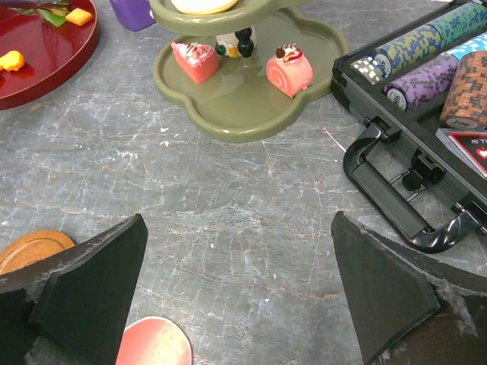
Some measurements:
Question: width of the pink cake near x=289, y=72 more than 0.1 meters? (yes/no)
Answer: no

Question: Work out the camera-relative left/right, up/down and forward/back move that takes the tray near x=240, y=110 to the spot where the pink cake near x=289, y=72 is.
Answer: right by 0.061 meters, up by 0.040 meters, back by 0.031 meters

